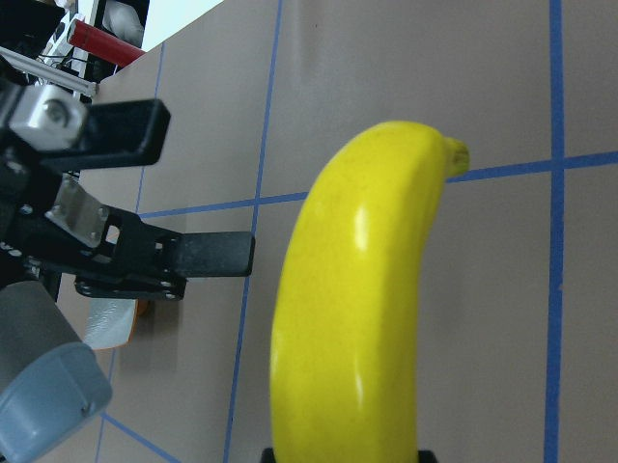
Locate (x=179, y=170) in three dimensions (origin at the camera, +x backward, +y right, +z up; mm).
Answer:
(-838, -245, 113)

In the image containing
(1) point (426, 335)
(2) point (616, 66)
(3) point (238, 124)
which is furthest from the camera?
(3) point (238, 124)

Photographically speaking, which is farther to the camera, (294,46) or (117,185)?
(117,185)

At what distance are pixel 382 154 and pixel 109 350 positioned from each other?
0.93 m

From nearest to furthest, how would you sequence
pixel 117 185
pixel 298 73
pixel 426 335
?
pixel 426 335 → pixel 298 73 → pixel 117 185

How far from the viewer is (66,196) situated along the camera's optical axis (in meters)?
0.18

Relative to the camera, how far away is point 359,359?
0.10m

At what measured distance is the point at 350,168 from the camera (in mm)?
125

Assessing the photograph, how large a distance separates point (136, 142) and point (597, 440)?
0.37 meters

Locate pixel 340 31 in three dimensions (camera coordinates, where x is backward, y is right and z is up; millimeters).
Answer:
(-591, 41, 264)

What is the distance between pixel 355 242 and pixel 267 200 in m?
0.53

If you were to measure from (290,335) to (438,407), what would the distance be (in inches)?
13.68

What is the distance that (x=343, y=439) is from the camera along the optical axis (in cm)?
10.1

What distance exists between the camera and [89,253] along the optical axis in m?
0.20

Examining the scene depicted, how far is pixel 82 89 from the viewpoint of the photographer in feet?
4.01

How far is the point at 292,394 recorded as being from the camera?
0.11 meters

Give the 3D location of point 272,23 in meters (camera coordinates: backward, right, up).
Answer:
(-0.707, -0.058, 0.328)

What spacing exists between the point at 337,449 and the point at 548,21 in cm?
43.6

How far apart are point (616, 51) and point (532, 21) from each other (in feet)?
0.27

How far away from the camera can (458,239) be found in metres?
0.42

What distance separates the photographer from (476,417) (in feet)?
1.26

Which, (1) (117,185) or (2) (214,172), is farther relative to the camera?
(1) (117,185)

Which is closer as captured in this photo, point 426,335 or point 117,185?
point 426,335
